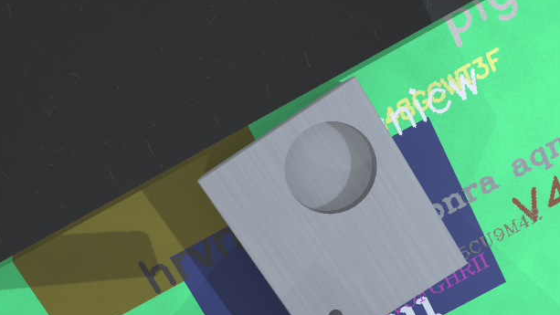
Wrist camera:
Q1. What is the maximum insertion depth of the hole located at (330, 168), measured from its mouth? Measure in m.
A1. 0.006 m

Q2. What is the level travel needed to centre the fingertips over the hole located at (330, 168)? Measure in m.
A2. 0.051 m

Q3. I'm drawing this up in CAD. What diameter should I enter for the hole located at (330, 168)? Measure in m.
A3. 0.032 m

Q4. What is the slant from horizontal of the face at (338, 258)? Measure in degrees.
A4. 0 deg

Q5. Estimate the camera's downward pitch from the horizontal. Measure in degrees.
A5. 85 deg

